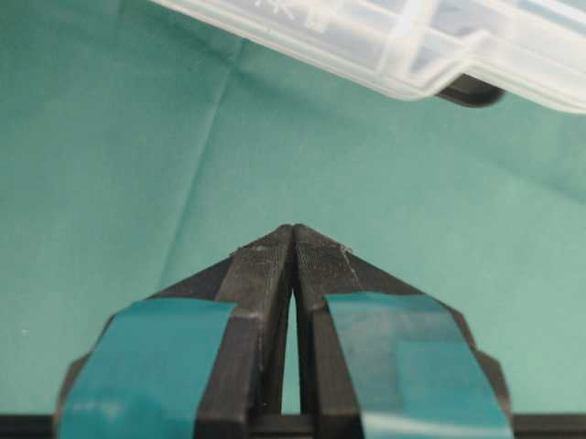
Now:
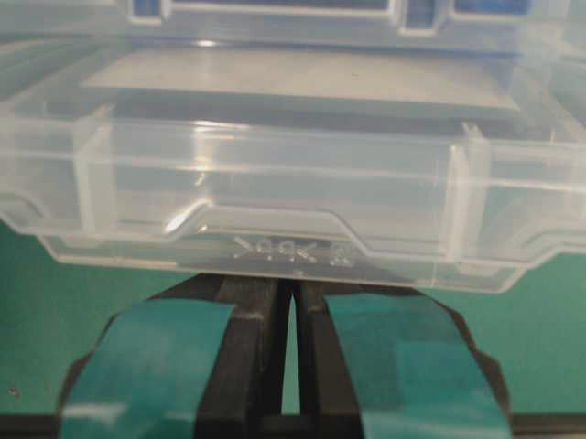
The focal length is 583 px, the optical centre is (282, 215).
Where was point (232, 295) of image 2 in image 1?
on the gripper
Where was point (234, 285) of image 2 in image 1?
on the gripper
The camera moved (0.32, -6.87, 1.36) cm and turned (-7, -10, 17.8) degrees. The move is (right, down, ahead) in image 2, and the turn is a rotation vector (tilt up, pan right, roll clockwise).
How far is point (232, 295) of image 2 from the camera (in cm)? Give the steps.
In image 1: it moves with the camera, so can't triangulate
Depth by eye ≈ 9.5 cm
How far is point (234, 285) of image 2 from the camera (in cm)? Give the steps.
In image 1: it moves with the camera, so can't triangulate
Depth by eye ≈ 10.0 cm
